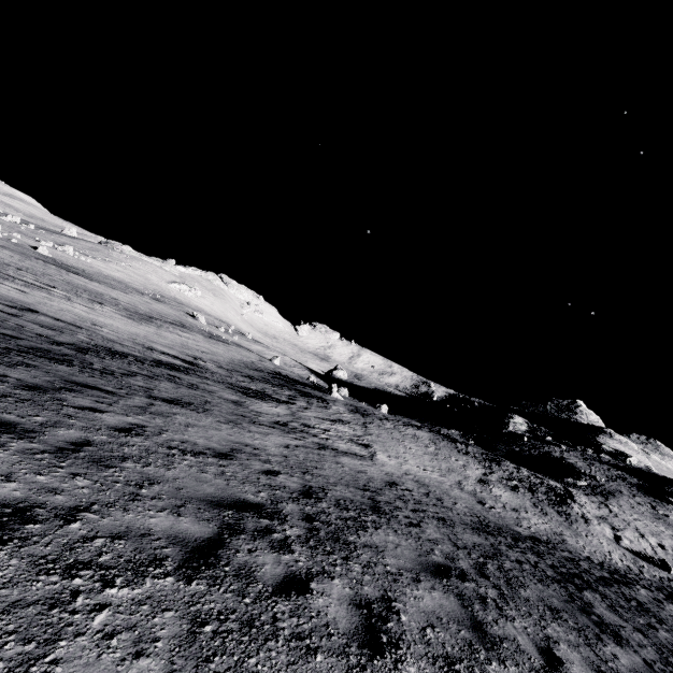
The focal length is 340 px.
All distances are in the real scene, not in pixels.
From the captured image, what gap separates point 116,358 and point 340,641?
13561mm

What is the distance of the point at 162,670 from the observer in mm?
2500

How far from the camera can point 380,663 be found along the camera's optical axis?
3.49 meters

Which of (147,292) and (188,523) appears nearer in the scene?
(188,523)

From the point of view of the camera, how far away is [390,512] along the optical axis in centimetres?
925

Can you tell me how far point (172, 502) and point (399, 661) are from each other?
347 cm

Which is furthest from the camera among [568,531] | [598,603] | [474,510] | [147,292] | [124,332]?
[147,292]

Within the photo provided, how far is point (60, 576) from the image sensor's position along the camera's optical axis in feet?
9.60

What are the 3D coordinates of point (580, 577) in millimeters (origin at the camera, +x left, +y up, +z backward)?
(-7541, -7511, -10673)

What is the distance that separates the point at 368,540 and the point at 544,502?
20236 millimetres

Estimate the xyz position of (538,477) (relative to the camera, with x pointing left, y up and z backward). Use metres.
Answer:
(-15.38, -10.87, -26.33)

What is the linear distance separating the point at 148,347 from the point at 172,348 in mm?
3728

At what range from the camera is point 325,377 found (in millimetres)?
74619

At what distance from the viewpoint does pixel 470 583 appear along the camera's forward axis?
21.7 ft

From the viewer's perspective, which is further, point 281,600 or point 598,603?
point 598,603

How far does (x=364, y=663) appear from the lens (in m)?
3.40

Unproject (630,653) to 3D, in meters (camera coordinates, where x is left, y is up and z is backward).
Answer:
(-5.51, -5.96, -6.46)

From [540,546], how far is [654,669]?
24.7 feet

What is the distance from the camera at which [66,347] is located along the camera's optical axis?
1189 centimetres

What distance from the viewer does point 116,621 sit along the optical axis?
2730mm

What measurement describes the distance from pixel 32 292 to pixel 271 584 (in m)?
24.1

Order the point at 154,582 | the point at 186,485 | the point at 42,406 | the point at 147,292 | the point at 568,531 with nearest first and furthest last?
1. the point at 154,582
2. the point at 186,485
3. the point at 42,406
4. the point at 568,531
5. the point at 147,292

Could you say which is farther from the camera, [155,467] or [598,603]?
[598,603]
